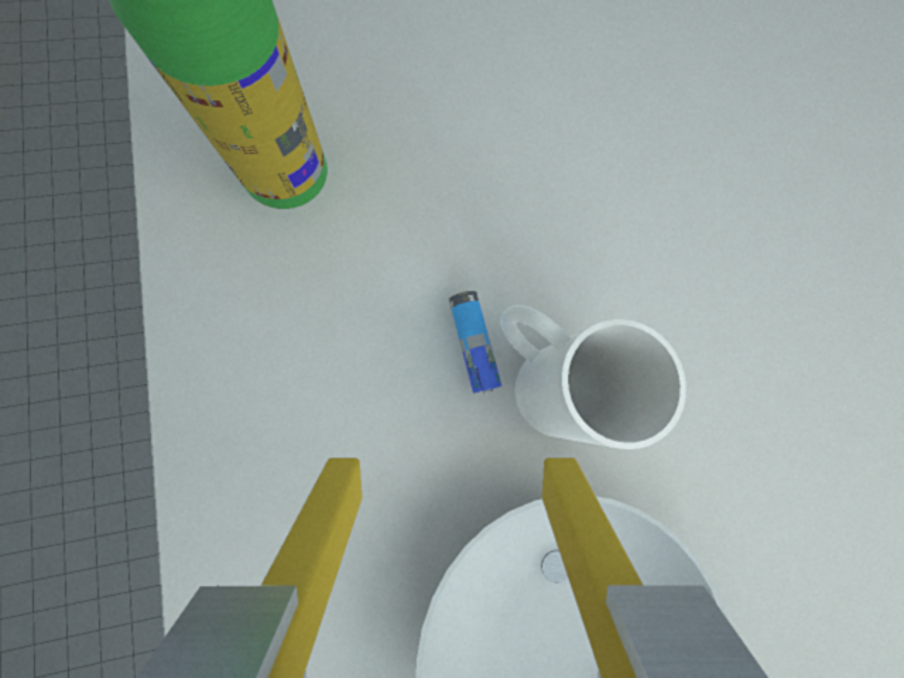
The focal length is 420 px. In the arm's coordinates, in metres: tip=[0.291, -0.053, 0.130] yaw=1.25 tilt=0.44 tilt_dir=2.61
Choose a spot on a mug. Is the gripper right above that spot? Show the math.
Mug: at (603, 380)
Spot straight below the gripper: (435, 450)
Offset right in the image ≈ 0.120 m
Offset up in the image ≈ 0.048 m
Image right, in the arm's axes = (cos(yaw), sin(yaw)) = (cos(1.25), sin(1.25)) = (0.315, 0.949)
Image up, in the arm's axes = (-sin(yaw), cos(yaw)) = (-0.949, 0.315)
Move = offset right * image right + offset up * image up = 0.120 * (0.315, 0.949) + 0.048 * (-0.949, 0.315) = (-0.008, 0.129) m
Target = tip + move = (0.291, -0.053) + (-0.008, 0.129) = (0.283, 0.076) m
Length of the move = sqrt((-0.008)^2 + 0.129^2) = 0.129 m
Lined up (within 0.02 m)? 0.129 >= 0.02, so no
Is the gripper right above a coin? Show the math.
Coin: at (554, 567)
Spot straight below the gripper: (435, 450)
Offset right in the image ≈ 0.080 m
Offset up in the image ≈ -0.076 m
Image right, in the arm's axes = (cos(yaw), sin(yaw)) = (cos(1.25), sin(1.25)) = (0.315, 0.949)
Image up, in the arm's axes = (-sin(yaw), cos(yaw)) = (-0.949, 0.315)
Move = offset right * image right + offset up * image up = 0.080 * (0.315, 0.949) + (-0.076) * (-0.949, 0.315) = (0.097, 0.052) m
Target = tip + move = (0.291, -0.053) + (0.097, 0.052) = (0.388, -0.001) m
Length of the move = sqrt(0.097^2 + 0.052^2) = 0.110 m
Lined up (within 0.02 m)? 0.110 >= 0.02, so no
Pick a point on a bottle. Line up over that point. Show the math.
Bottle: at (236, 89)
Spot straight below the gripper: (435, 450)
Offset right in the image ≈ -0.101 m
Offset up in the image ≈ 0.178 m
Image right, in the arm's axes = (cos(yaw), sin(yaw)) = (cos(1.25), sin(1.25)) = (0.315, 0.949)
Image up, in the arm's axes = (-sin(yaw), cos(yaw)) = (-0.949, 0.315)
Move = offset right * image right + offset up * image up = -0.101 * (0.315, 0.949) + 0.178 * (-0.949, 0.315) = (-0.201, -0.040) m
Target = tip + move = (0.291, -0.053) + (-0.201, -0.040) = (0.090, -0.093) m
Length of the move = sqrt((-0.201)^2 + (-0.040)^2) = 0.205 m
Already lined up (within 0.02 m)? 0.205 >= 0.02, so no
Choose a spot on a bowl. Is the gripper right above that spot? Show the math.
Bowl: at (531, 610)
Spot straight below the gripper: (435, 450)
Offset right in the image ≈ 0.064 m
Offset up in the image ≈ -0.102 m
Image right, in the arm's axes = (cos(yaw), sin(yaw)) = (cos(1.25), sin(1.25)) = (0.315, 0.949)
Image up, in the arm's axes = (-sin(yaw), cos(yaw)) = (-0.949, 0.315)
Move = offset right * image right + offset up * image up = 0.064 * (0.315, 0.949) + (-0.102) * (-0.949, 0.315) = (0.117, 0.029) m
Target = tip + move = (0.291, -0.053) + (0.117, 0.029) = (0.408, -0.024) m
Length of the move = sqrt(0.117^2 + 0.029^2) = 0.121 m
Lined up (within 0.02 m)? 0.121 >= 0.02, so no
